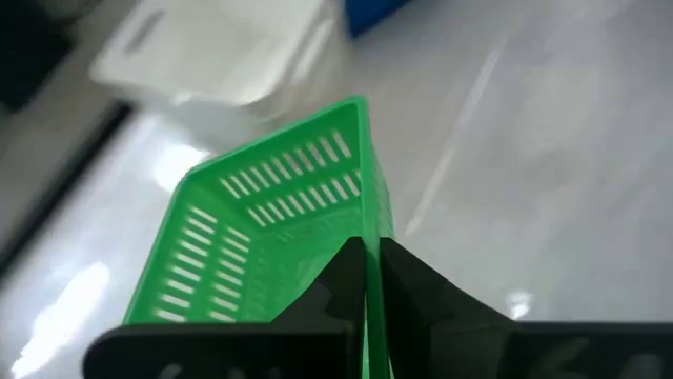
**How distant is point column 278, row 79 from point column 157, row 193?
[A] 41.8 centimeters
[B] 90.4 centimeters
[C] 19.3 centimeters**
C

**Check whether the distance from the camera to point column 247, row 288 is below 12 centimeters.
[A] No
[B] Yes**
A

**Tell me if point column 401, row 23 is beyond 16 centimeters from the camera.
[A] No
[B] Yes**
B

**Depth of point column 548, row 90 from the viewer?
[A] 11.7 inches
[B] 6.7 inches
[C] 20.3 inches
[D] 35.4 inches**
A

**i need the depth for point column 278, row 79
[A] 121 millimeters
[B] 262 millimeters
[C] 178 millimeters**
B

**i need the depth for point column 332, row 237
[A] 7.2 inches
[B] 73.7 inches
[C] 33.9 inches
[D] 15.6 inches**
A

